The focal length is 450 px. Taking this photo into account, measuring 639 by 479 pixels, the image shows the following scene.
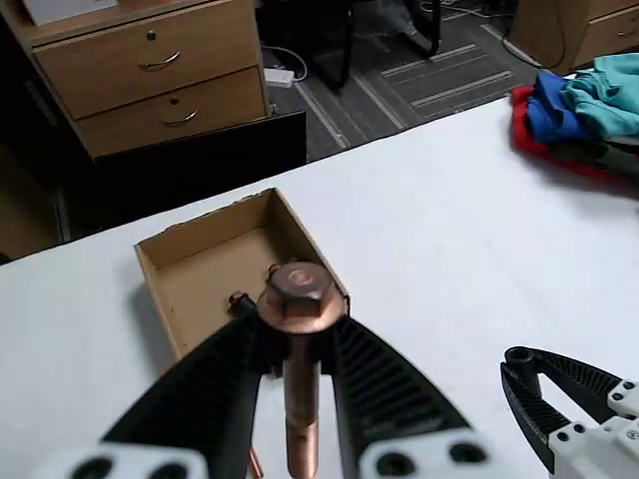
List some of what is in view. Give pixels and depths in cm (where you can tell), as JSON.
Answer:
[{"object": "copper bolt", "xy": [298, 379]}, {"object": "cardboard box", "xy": [165, 244], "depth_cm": 44.5}]

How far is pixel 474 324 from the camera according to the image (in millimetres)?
419

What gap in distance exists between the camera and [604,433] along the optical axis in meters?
0.226

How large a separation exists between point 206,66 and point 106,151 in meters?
0.357

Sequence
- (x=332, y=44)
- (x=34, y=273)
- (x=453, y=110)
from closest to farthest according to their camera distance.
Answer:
(x=34, y=273) → (x=453, y=110) → (x=332, y=44)

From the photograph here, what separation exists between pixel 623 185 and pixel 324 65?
1549 millimetres

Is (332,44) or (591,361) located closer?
(591,361)

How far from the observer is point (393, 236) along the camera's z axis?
485mm

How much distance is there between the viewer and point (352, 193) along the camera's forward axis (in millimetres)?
524

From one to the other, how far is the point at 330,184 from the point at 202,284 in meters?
0.190

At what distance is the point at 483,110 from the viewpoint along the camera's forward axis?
1.970 feet

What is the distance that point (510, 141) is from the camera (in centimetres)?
56.4

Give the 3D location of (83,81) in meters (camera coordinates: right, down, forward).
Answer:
(-0.550, -0.365, 1.050)

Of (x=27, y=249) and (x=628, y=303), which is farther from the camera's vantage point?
(x=27, y=249)

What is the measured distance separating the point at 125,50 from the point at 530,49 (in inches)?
64.14

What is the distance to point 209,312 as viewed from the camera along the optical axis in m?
0.434

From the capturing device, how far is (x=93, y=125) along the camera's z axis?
1146 millimetres

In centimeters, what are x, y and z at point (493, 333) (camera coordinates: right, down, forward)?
(15.8, 8.7, 41.3)
